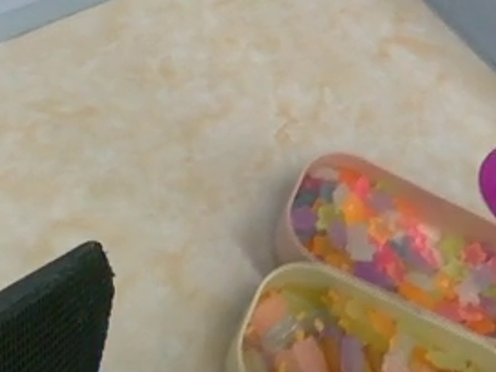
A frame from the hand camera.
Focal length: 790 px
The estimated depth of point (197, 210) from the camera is 57.0 cm.
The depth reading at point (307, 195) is 55.6 cm.
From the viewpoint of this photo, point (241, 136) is 61.5 cm away.
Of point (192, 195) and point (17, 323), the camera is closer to point (17, 323).
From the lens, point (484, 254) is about 58.8 cm away.
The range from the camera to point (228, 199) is 58.1 cm.
